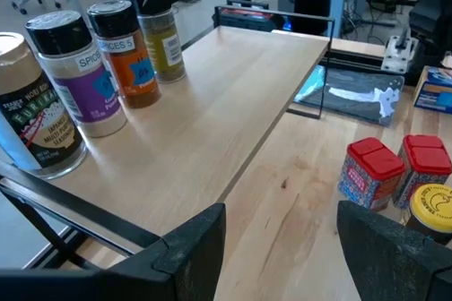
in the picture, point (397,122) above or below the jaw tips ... above
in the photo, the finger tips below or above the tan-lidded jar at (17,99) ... below
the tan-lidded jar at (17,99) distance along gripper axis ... 11.8 cm
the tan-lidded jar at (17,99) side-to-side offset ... 18.4 cm left
